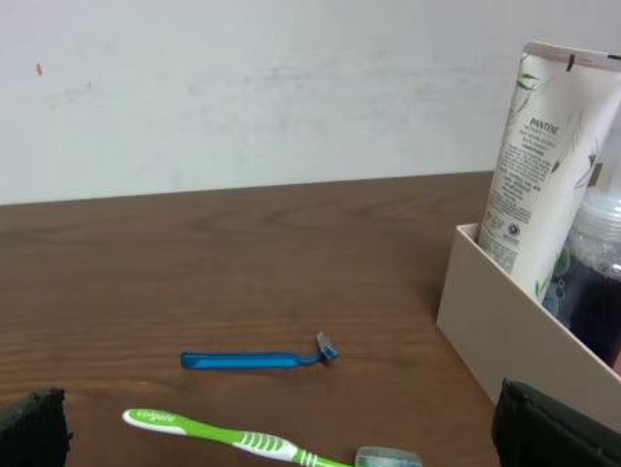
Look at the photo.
(1) To push the tube off the nearer of the photo's left and right edges, which side of it do I poke, left or right?
A: right
B: left
Solution: B: left
(2) If the robot shifts sideways to the camera's right, does it go away from or toward the tube?
A: away from
B: toward
Solution: B: toward
